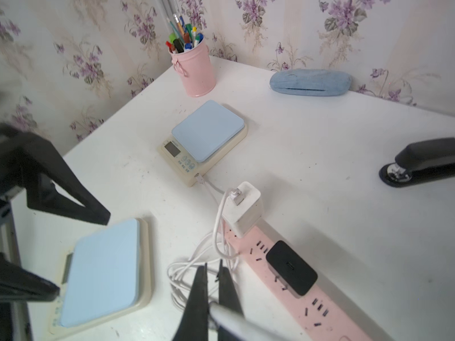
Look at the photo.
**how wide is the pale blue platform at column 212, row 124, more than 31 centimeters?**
no

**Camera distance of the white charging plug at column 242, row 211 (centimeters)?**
23.8 centimeters

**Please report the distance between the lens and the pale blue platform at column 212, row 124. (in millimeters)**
410 millimeters

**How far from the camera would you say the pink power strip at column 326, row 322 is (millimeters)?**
206 millimeters

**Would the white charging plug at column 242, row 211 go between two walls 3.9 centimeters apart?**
no

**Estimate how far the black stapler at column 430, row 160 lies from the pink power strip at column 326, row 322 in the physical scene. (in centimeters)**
22.3 centimeters

